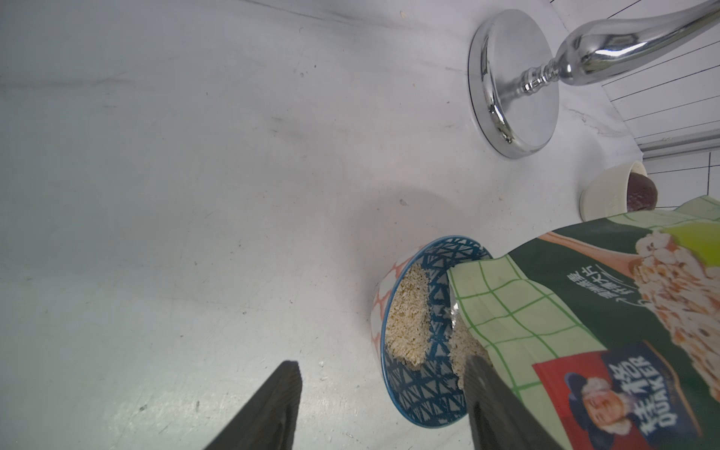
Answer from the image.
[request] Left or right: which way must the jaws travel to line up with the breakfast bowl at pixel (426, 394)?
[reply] right
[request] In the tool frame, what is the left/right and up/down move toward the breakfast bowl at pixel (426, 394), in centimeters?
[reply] 4.0 right, then 9.0 down
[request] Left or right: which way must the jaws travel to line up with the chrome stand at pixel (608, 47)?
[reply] right
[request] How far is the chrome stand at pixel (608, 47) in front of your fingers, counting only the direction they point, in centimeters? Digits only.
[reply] 19.3
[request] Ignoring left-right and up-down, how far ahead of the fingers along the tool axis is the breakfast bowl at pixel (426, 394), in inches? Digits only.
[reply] 1.8
